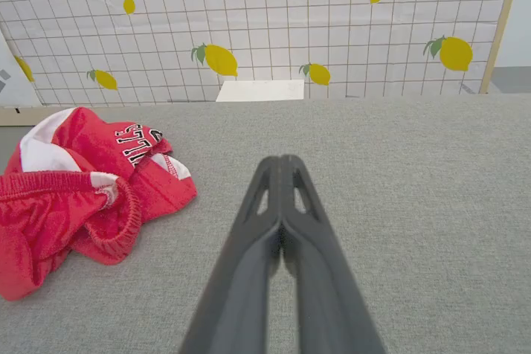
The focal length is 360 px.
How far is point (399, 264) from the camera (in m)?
0.245
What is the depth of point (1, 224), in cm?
22.9
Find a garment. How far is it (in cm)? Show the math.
Location: (92, 179)
Edges: (25, 135), (97, 261)
Span in the image = sqrt((97 - 25)**2 + (261 - 135)**2) = 145 px
Actual span ~ 11.2 cm
Depth = focal length * actual span / span in the image = 360 * 11.2 / 145 = 27.8 cm
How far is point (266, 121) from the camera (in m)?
0.415
